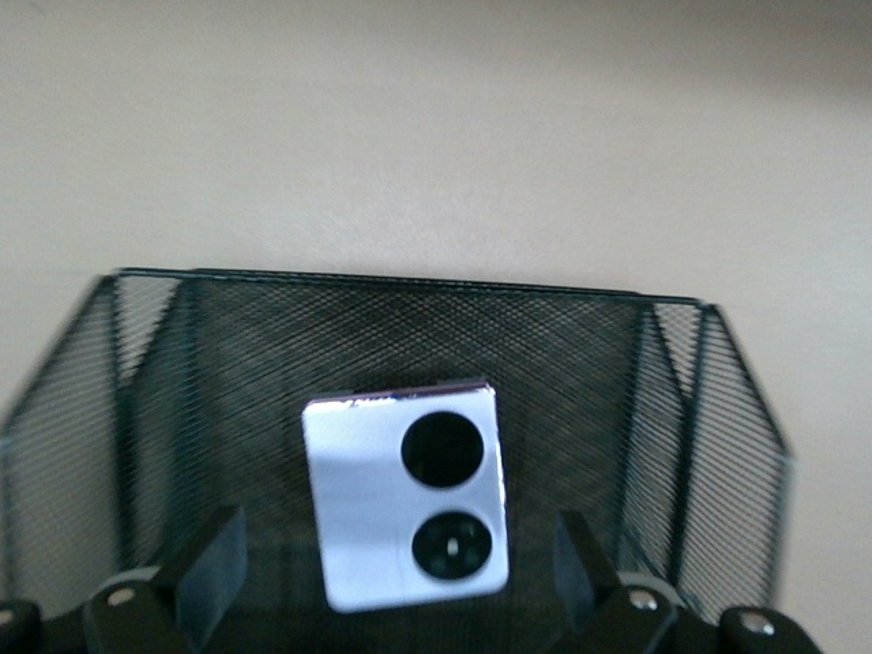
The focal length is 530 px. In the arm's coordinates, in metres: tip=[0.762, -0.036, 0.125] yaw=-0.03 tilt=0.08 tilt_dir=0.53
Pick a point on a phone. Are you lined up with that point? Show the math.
Phone: pixel (405, 495)
Spot straight below the gripper: (403, 476)
Gap right in the image ≈ 0.001 m
Gap up in the image ≈ -0.007 m
Image right, in the arm's axes = (cos(yaw), sin(yaw)) = (cos(-0.03), sin(-0.03)) = (1.000, -0.030)
Image up, in the arm's axes = (-sin(yaw), cos(yaw)) = (0.030, 1.000)
Move = gap right × image right + gap up × image up = 0.001 × (1.000, -0.030) + (-0.007) × (0.030, 1.000) = (0.001, -0.007) m
Target = tip + move = (0.762, -0.036) + (0.001, -0.007) = (0.763, -0.043) m
Length of the move = √(0.001² + (-0.007)²) = 0.007 m
Lined up (within 0.02 m)? 0.007 < 0.02, so yes
